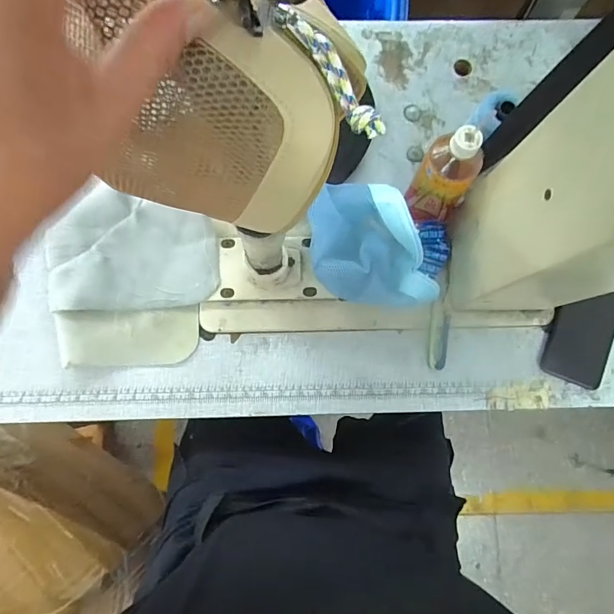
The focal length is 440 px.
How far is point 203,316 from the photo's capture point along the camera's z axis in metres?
0.615

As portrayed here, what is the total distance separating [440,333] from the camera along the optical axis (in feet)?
2.054

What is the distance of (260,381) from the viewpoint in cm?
61.3

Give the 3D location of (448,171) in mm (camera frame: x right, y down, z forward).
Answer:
(167, -160, 513)

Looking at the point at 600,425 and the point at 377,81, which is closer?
the point at 377,81

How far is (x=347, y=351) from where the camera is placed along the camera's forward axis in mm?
620

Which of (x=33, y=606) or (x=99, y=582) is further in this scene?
(x=99, y=582)

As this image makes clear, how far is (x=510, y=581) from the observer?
1.258 meters

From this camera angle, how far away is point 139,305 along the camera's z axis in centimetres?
60.2

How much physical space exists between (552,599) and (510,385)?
2.941 ft

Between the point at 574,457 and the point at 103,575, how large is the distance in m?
1.290

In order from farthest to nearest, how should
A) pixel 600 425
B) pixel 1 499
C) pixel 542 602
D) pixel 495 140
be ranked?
pixel 600 425 → pixel 542 602 → pixel 1 499 → pixel 495 140

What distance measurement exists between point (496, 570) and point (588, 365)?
37.40 inches

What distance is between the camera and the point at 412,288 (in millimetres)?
558

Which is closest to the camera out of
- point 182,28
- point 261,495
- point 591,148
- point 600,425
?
point 182,28

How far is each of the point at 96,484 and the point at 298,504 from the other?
0.461 metres

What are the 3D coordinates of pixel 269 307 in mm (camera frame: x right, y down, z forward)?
(-53, 1, 618)

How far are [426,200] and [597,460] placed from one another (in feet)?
3.960

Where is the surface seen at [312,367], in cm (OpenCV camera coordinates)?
(0.7, 8.6, 61.7)

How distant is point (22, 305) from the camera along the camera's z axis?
610 mm

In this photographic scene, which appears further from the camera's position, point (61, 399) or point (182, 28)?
point (61, 399)

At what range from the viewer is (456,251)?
0.606 meters

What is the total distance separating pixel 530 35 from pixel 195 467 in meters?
0.836
